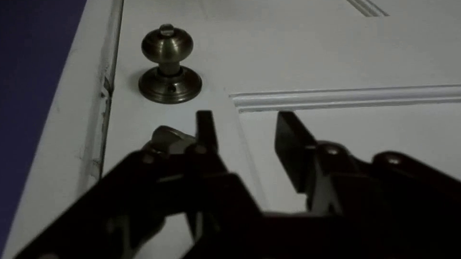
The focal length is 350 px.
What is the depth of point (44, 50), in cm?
45.7
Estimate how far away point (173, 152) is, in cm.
28.3
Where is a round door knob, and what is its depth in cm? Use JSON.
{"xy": [170, 82], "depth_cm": 36.4}
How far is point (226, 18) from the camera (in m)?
0.53
